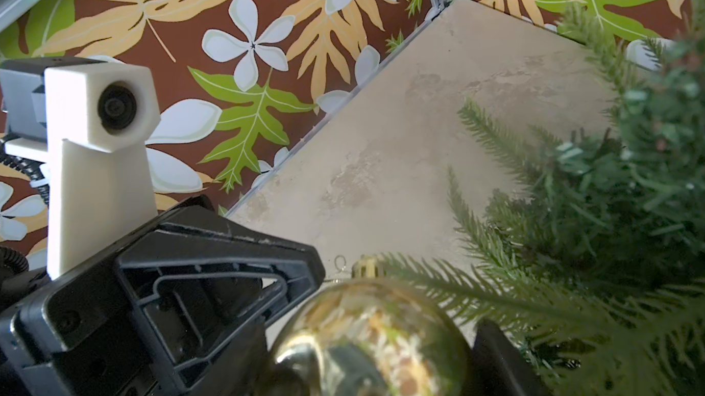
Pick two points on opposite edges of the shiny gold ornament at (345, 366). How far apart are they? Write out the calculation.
Real size ≈ 4.4 cm
Opposite edges: (266, 366), (472, 366)
Apparent size = 472 − 266 = 206 px
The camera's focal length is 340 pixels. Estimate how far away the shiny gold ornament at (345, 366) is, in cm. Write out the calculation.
Depth = focal length × real size ÷ apparent size = 340 × 4.4 ÷ 206 = 7.3 cm
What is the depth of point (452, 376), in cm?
6.8
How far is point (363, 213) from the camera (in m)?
0.535
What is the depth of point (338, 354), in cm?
7.1
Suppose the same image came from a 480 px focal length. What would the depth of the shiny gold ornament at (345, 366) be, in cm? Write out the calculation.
Depth = focal length × real size ÷ apparent size = 480 × 4.4 ÷ 206 = 10.3 cm
